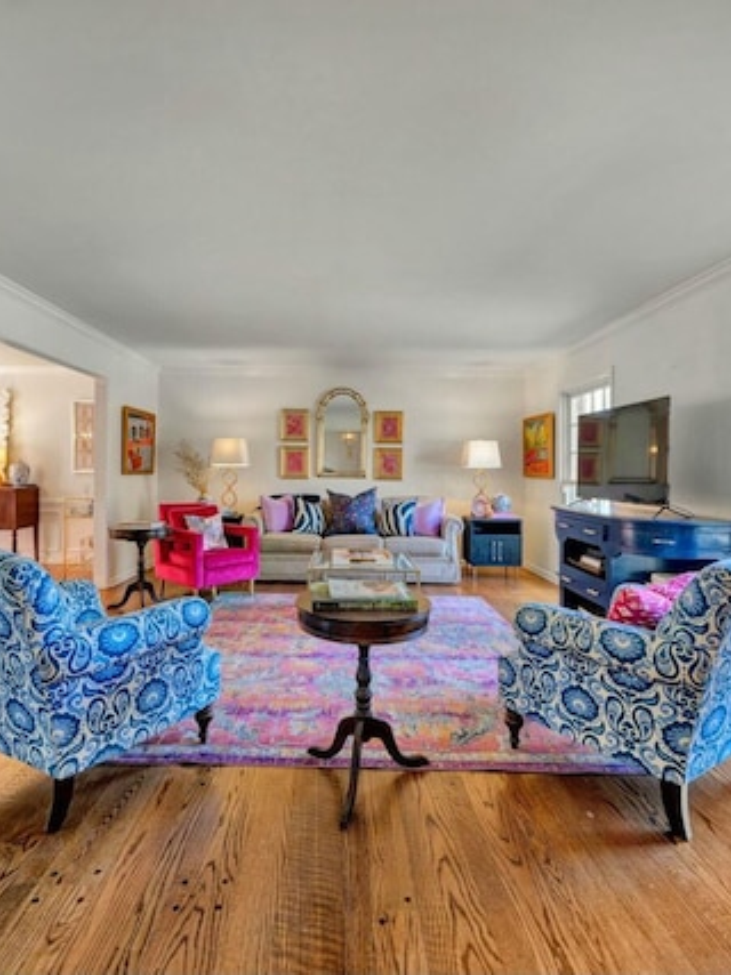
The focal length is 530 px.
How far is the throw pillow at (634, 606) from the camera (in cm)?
201.4
